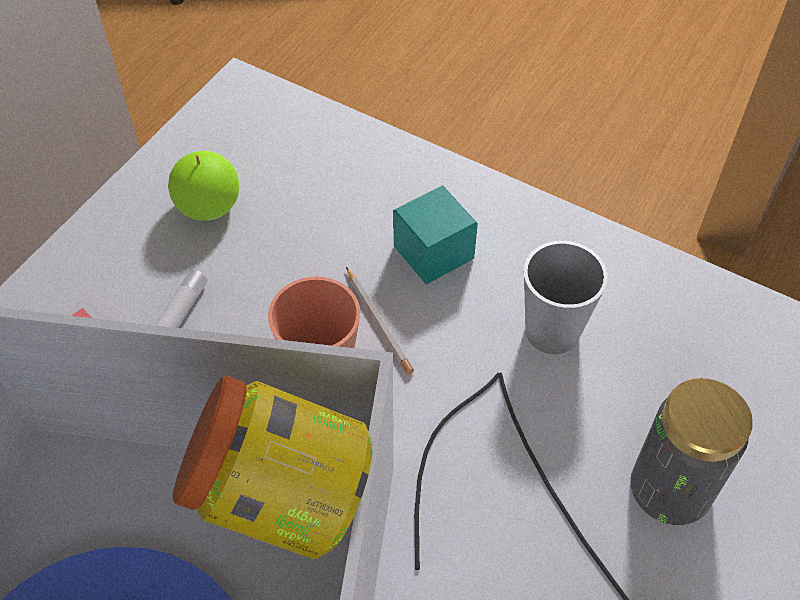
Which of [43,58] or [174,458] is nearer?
[174,458]

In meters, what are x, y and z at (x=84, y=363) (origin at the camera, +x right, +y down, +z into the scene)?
(-0.222, 0.045, 0.712)

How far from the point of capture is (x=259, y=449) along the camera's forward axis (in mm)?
564

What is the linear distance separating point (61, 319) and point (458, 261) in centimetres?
36.3

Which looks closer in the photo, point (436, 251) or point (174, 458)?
point (174, 458)

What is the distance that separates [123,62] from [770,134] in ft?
3.968

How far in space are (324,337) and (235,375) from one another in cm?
16.5

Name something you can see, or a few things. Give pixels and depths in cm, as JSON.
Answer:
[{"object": "jar", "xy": [275, 467], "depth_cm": 56.6}, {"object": "cup", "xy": [561, 284], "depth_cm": 85.6}]

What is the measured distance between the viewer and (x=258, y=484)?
0.564 metres

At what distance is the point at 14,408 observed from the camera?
780mm

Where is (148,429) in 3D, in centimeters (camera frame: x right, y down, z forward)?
(-19.5, 10.0, 78.5)

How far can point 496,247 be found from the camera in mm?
925

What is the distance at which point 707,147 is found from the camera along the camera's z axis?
6.067 ft

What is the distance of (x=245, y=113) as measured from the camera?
3.356 feet

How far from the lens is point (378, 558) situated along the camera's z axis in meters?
0.739

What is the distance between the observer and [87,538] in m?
0.760

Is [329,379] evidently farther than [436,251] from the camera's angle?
No

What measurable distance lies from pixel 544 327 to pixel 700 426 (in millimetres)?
176
